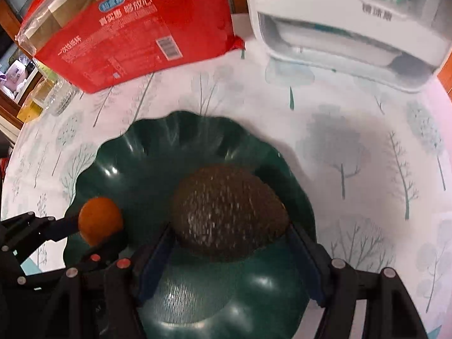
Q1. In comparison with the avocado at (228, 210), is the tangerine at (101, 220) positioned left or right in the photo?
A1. left

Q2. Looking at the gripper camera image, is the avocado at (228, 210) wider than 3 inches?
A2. no

